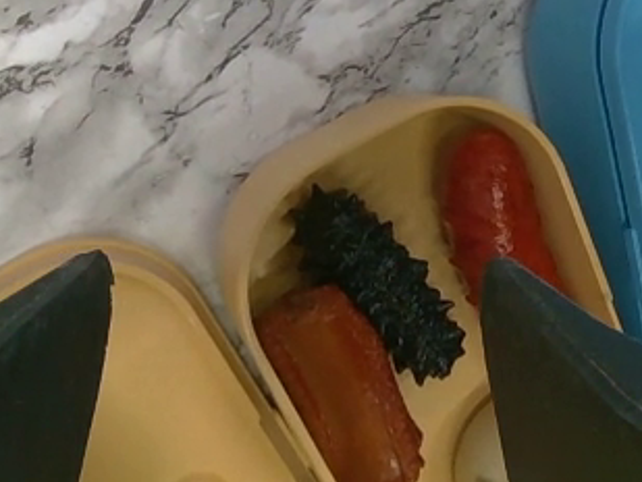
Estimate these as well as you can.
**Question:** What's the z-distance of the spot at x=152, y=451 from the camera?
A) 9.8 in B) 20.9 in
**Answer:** A

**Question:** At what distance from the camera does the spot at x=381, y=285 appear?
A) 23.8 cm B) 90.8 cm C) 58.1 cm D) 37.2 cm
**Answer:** A

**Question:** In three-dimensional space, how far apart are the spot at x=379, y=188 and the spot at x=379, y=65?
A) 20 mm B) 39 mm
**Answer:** B

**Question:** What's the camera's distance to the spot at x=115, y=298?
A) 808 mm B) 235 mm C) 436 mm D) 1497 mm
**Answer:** B

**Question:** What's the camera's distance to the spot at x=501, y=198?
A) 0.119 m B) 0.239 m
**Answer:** B

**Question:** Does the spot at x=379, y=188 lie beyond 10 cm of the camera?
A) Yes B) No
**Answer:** A

